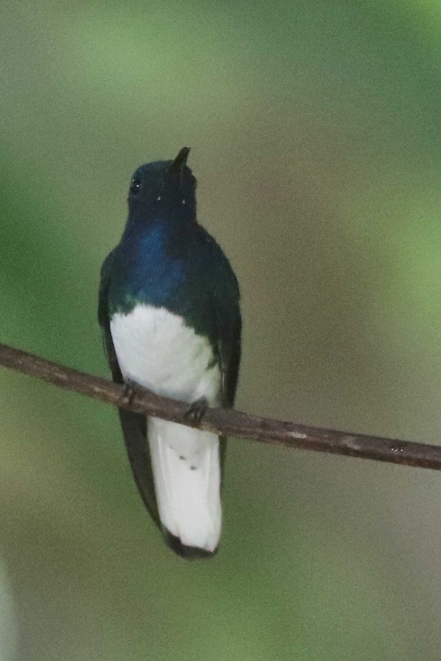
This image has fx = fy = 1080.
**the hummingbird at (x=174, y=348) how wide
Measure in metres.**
0.030 metres.

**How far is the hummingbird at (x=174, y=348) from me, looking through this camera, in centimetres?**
25.0 centimetres.

